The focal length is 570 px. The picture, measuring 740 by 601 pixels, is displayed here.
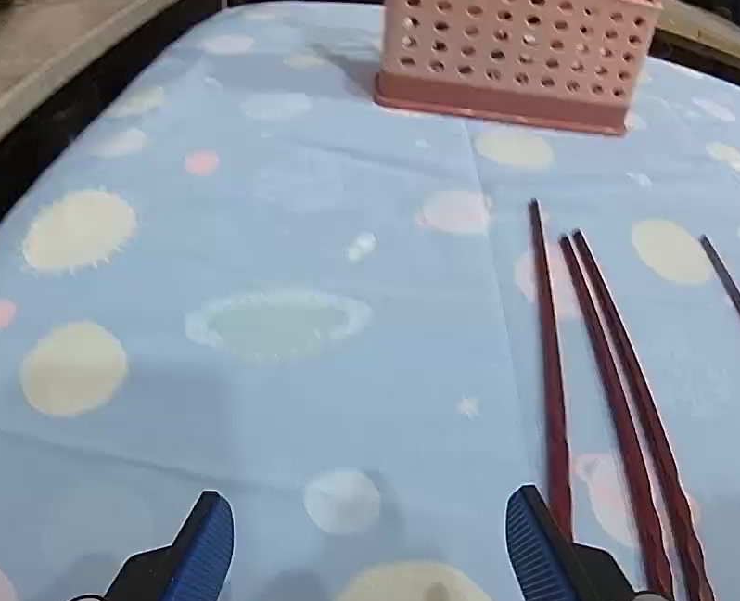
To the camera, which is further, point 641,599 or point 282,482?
point 282,482

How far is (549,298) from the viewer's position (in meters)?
0.248

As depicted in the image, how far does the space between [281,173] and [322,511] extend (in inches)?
7.55

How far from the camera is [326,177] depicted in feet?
0.997

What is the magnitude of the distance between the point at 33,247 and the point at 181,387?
0.419 feet

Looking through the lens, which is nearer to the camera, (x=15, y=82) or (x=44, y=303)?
(x=44, y=303)

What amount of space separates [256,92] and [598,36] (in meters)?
0.235

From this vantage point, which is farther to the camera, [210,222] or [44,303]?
[210,222]

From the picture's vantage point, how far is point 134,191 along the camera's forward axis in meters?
0.289

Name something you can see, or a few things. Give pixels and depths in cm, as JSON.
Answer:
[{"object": "bench", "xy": [273, 322], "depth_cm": 22.9}]

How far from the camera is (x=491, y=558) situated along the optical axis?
6.50 inches

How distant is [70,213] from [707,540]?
1.086ft

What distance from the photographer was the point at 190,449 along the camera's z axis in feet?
0.609

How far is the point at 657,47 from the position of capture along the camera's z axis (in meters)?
0.662

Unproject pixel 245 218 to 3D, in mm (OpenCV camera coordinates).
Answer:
(-61, -41, 274)

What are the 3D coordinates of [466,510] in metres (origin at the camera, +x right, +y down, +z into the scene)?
(0.032, 0.069, 0.177)

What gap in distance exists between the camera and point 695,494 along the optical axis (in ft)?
0.597

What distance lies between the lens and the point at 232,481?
0.178 m
